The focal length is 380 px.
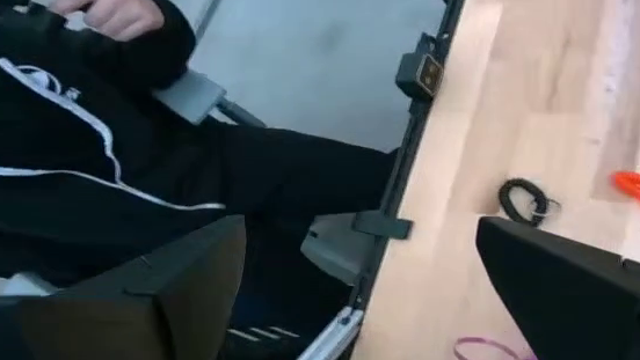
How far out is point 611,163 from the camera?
1.085ft

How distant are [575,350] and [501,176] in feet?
1.07

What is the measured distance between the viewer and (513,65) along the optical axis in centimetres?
40.5

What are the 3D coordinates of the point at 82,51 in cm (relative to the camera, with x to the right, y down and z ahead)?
(-27.3, -14.8, 44.0)

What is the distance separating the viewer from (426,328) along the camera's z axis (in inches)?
14.29

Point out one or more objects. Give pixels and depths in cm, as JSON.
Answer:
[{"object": "person", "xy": [53, 159], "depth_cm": 42.5}]

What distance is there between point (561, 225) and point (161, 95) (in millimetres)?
472

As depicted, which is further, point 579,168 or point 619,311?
point 579,168

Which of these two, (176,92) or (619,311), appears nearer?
(619,311)

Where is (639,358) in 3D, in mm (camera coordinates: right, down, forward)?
(50, 28, 62)

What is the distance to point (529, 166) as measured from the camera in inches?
14.33

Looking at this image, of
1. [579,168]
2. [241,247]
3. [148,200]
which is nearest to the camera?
[241,247]

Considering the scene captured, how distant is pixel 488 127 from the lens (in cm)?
39.7

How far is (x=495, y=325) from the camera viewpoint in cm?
33.5

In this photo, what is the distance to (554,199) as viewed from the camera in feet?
1.12

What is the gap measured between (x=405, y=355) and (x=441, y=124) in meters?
0.24

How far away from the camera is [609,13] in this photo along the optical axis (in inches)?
14.60

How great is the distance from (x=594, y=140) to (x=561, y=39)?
4.54 inches
